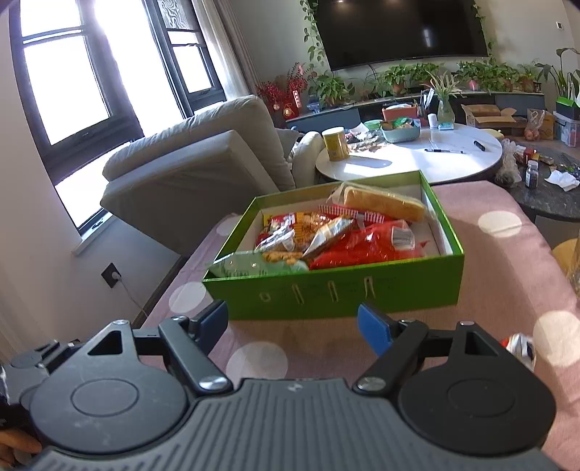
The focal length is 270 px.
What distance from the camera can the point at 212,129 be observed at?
24.34 inches

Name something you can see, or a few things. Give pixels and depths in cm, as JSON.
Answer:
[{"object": "grey sofa", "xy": [189, 170], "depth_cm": 59.3}, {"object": "round white table", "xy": [410, 156], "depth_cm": 84.6}, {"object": "green box", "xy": [334, 294], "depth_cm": 26.1}, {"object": "yellow tin", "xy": [335, 143], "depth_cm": 96.2}, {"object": "bread loaf", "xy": [384, 205], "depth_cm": 32.3}, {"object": "red bag", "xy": [366, 246], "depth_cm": 26.0}]

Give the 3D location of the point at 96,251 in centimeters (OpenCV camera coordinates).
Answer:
(-85.1, 4.6, 94.8)

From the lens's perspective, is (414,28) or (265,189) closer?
(265,189)

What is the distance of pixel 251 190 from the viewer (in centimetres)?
66.4

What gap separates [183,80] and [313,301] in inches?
82.04

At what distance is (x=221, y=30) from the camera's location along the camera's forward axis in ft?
5.86

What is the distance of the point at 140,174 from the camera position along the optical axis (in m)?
0.64

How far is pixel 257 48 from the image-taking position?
6.905ft

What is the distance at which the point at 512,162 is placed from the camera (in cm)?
66.2

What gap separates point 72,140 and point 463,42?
118.97 inches

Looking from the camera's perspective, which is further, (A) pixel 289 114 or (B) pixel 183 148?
(A) pixel 289 114

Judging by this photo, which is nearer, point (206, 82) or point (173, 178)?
point (173, 178)

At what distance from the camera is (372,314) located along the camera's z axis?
0.364ft

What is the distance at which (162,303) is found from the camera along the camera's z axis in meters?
0.40

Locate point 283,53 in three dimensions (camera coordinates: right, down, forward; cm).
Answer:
(-8.8, -177.1, 210.3)

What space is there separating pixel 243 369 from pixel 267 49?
2.70m

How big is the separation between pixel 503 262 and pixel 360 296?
19.1 cm
